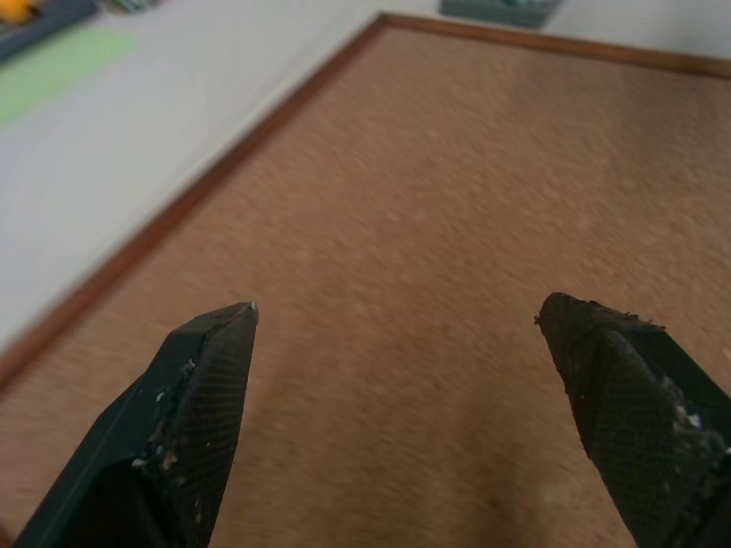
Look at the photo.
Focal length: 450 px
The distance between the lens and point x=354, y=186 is 9.1 inches.
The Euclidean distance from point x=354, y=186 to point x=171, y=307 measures 4.1 inches.
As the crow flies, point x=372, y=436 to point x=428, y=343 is 1.6 inches.
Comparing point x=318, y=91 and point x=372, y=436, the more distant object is point x=318, y=91.
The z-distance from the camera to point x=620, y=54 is 11.0 inches.
